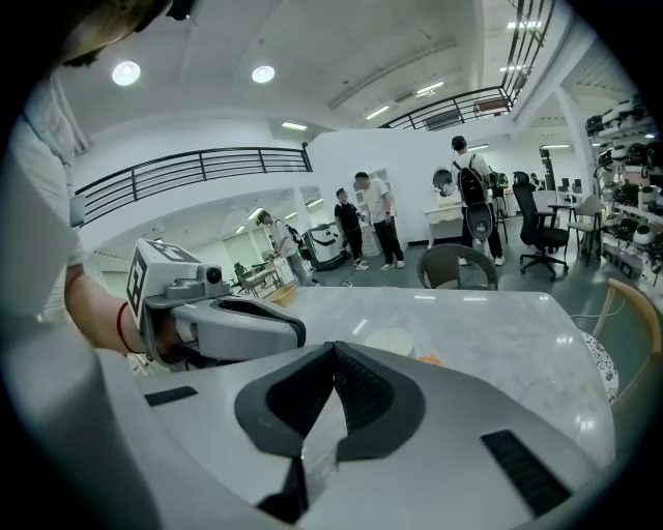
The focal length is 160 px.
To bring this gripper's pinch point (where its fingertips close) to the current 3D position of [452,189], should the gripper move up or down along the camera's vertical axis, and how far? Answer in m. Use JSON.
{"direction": "up", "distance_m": 1.537}

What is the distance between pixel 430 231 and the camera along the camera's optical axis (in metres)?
2.773

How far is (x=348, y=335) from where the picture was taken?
1.341 ft

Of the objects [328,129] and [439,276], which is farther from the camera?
[328,129]

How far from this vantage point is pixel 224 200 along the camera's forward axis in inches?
112.40

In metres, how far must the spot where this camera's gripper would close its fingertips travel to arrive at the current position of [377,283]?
2.381

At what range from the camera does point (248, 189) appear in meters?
3.093

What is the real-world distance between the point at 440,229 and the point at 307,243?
2.867 m

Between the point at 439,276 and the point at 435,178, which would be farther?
the point at 435,178

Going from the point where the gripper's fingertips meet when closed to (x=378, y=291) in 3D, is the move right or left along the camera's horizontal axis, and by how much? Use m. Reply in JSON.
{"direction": "right", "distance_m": 0.175}

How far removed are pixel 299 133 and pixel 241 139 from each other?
3173 mm

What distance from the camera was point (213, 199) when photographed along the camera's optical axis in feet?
8.647

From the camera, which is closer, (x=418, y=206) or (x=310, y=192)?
(x=418, y=206)

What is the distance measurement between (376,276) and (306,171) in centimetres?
371.0

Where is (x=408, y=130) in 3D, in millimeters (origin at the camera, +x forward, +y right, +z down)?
(2404, 1492, -2767)

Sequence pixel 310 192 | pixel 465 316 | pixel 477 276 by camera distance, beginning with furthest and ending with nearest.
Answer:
pixel 310 192 > pixel 477 276 > pixel 465 316

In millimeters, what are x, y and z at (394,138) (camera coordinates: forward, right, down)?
(2620, 1238, -2708)

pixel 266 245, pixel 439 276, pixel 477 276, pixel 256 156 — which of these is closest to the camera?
pixel 439 276

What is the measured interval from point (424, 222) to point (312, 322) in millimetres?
3306

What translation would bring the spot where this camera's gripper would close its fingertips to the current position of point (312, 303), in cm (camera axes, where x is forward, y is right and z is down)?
(55.7, -9.2, 10.7)

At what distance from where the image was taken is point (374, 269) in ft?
9.497

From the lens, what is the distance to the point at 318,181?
4240 mm

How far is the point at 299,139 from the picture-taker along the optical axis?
516.2 cm

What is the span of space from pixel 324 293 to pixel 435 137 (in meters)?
3.602

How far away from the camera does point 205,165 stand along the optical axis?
2.411m

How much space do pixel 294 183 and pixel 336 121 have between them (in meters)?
4.221

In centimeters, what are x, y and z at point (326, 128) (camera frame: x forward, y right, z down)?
(523.3, -34.3, -573.1)
